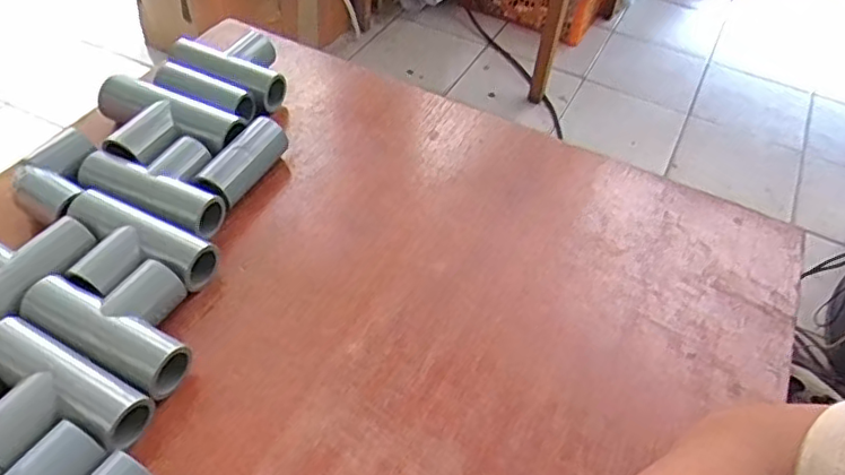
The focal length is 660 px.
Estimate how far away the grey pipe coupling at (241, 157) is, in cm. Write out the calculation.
Endpoints: (212, 192), (279, 125)
True size ≈ 6.2 cm
Size in pixels = √((279 - 212)² + (192 - 125)²) = 95 px
Depth = focal length × true size / size in pixels = 660 × 6.2 / 95 = 43.1 cm
